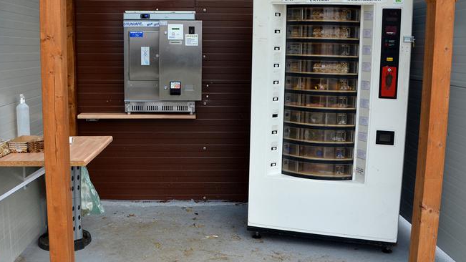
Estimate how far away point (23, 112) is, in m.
3.363
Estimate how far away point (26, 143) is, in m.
3.033
